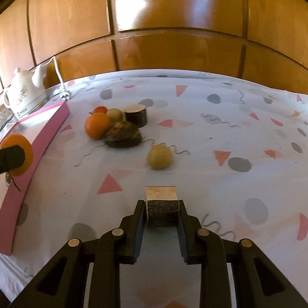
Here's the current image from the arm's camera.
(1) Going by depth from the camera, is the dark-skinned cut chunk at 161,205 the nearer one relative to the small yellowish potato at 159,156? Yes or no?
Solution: Yes
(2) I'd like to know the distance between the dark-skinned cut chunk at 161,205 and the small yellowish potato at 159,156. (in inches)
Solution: 2.2 inches
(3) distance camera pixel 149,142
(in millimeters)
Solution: 189 millimeters
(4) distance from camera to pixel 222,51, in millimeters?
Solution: 312 millimeters
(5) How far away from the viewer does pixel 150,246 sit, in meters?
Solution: 0.099 meters
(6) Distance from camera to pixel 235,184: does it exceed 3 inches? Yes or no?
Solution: Yes
